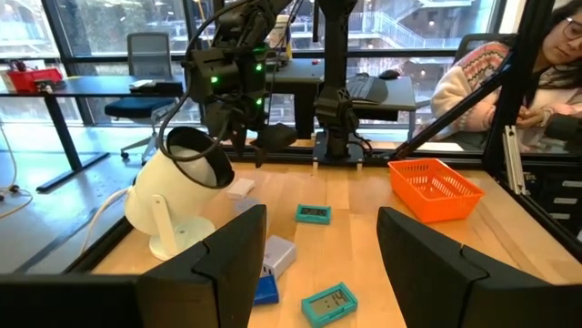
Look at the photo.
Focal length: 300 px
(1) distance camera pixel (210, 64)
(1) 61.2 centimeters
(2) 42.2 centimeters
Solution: 2
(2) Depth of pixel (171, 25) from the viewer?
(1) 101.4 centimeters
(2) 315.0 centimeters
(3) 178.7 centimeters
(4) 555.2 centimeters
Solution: 2
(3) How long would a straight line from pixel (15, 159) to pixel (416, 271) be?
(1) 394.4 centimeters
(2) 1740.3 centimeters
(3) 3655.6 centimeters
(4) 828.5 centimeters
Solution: 1
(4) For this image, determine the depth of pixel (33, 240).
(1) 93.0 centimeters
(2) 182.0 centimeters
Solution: 2
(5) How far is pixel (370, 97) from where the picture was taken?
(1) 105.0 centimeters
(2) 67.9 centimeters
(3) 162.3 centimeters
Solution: 1
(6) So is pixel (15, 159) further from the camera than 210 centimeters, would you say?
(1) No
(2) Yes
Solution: 2
